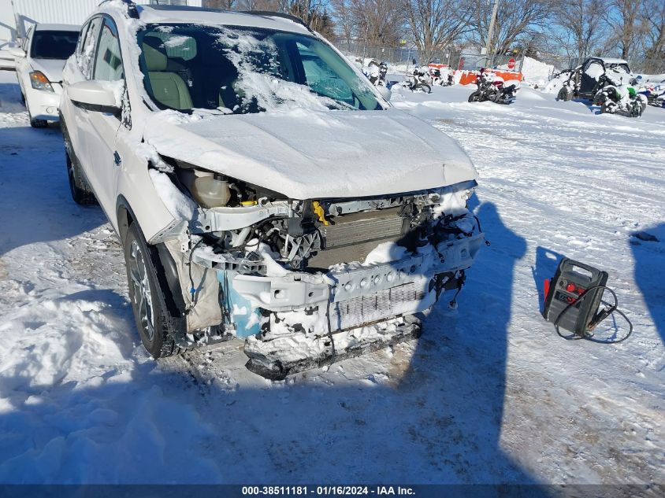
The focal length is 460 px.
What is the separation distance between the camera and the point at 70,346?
289 cm

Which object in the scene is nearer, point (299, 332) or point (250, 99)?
point (299, 332)

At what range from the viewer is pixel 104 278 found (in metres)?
3.93

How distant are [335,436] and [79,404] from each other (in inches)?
55.2

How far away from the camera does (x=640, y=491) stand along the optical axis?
240cm

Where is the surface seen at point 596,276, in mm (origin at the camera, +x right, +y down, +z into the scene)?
(1990, 208, 3500)

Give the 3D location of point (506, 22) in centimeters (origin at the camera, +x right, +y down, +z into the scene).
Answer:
(1837, -2399, 4914)

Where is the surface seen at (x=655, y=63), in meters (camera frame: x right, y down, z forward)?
(23.98, -13.82, 34.55)

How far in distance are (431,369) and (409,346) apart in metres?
0.26

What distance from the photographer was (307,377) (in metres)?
2.96

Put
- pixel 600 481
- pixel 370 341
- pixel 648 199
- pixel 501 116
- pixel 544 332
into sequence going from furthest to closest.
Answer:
pixel 501 116
pixel 648 199
pixel 544 332
pixel 370 341
pixel 600 481

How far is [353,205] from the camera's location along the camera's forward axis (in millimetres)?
2652

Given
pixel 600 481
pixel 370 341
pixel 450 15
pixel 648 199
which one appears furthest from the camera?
pixel 450 15

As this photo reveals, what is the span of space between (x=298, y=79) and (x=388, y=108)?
2.59 feet

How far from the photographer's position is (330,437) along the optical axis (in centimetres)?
255

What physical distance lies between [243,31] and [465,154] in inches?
81.7

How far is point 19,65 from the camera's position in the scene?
9.60 meters

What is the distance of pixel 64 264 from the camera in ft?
13.5

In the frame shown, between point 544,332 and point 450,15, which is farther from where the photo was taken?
point 450,15

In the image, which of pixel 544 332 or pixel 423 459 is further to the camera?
pixel 544 332

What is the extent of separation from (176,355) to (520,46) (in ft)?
183

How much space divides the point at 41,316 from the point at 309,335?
6.13 ft

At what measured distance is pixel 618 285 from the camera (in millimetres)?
4499
